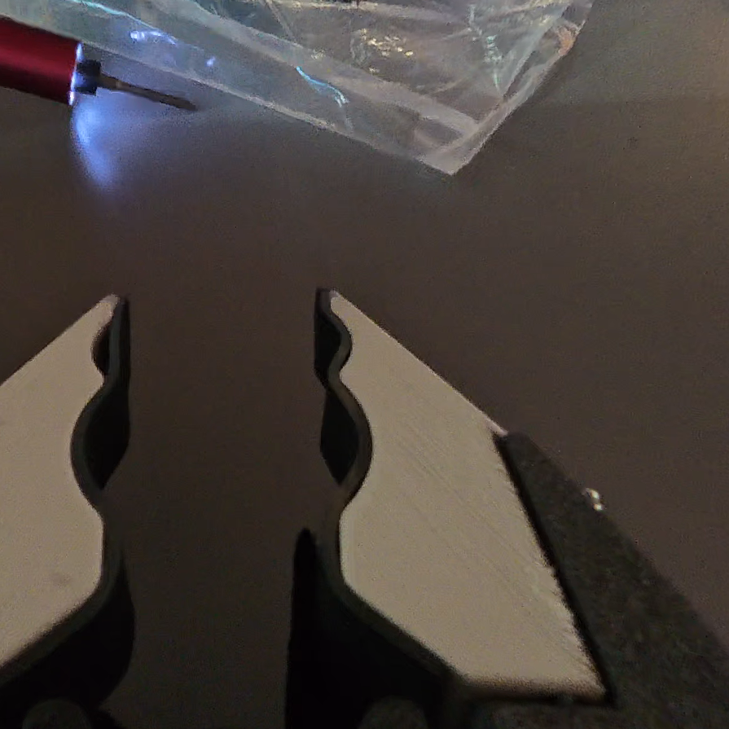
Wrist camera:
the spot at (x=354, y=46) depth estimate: 23.4 cm
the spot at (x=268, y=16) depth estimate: 23.9 cm
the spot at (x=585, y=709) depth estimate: 6.6 cm
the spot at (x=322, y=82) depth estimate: 22.3 cm
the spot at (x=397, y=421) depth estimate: 9.9 cm
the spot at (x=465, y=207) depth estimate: 20.5 cm
